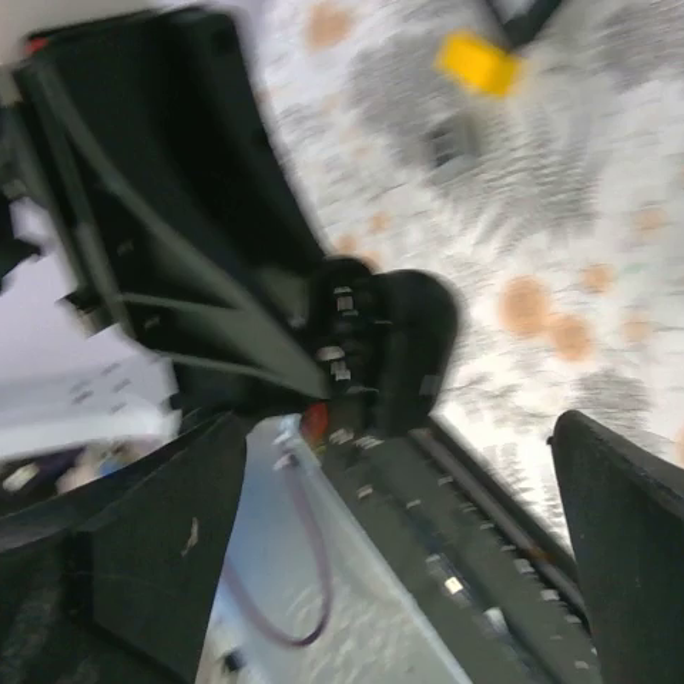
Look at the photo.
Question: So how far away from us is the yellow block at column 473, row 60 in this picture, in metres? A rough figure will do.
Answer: 0.39 metres

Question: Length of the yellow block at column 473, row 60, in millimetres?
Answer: 54 millimetres

